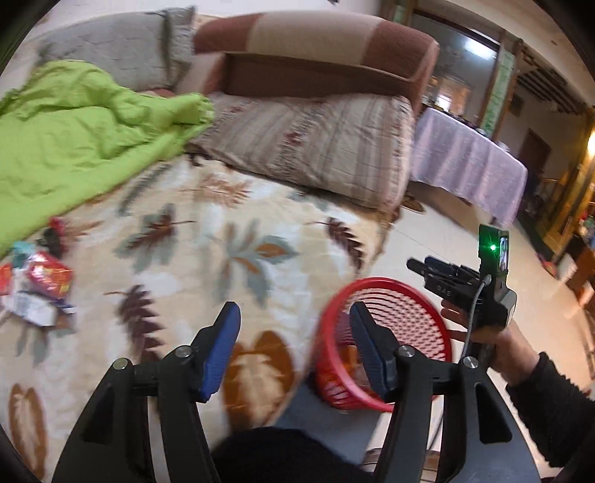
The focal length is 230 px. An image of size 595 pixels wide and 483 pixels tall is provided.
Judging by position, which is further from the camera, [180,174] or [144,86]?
[144,86]

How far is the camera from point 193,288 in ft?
0.886

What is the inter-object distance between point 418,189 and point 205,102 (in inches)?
75.30

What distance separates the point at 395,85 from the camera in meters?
0.445

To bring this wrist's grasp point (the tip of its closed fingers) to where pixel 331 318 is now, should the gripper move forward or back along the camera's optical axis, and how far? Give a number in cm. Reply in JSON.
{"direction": "forward", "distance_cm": 14.0}

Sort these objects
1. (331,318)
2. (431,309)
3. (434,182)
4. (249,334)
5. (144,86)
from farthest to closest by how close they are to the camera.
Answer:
(434,182) > (144,86) > (431,309) > (331,318) > (249,334)

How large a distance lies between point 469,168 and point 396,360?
1.825 metres

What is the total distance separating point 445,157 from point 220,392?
1.830 meters

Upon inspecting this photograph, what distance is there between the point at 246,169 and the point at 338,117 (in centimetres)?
26.3

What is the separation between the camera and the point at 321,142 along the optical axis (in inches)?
19.00

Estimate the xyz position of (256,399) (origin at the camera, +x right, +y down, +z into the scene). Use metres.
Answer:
(-0.042, 0.159, 0.200)

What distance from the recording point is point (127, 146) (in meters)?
0.437

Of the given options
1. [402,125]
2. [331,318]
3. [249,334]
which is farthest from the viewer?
[402,125]

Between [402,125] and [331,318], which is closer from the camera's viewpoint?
[331,318]

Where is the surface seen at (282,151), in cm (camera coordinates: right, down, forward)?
(-3.1, -22.7, 50.2)

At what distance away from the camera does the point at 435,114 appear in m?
1.192

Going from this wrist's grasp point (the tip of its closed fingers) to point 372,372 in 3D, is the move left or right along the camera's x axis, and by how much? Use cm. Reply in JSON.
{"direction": "right", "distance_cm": 3.1}

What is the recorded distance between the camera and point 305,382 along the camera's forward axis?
0.821 ft

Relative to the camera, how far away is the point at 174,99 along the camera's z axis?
0.448m

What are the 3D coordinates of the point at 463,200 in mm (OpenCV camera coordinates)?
(1830, -513, 1963)

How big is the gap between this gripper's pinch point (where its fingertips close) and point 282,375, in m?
0.146

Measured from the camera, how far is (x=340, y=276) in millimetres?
349

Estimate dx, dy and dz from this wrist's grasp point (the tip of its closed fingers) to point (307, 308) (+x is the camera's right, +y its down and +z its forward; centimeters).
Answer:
(1.6, 4.5, 16.0)

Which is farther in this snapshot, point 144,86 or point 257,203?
point 144,86

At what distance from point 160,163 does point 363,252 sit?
0.557m

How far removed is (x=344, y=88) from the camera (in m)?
0.543

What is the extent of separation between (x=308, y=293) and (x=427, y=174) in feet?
5.474
